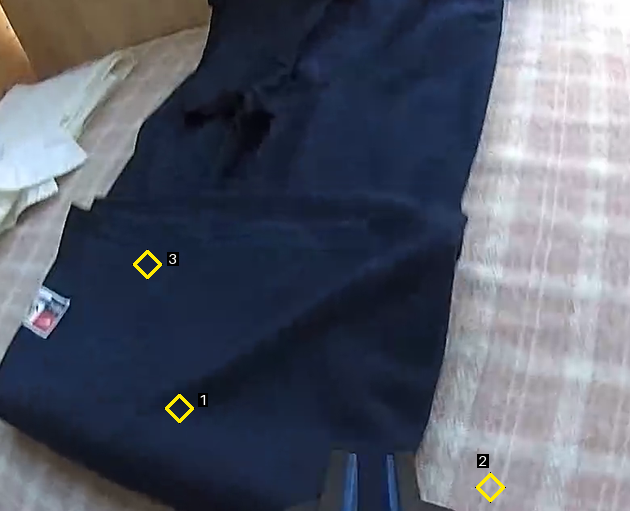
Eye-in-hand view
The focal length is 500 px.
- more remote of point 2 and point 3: point 3
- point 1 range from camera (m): 0.22
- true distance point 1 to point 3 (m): 0.10
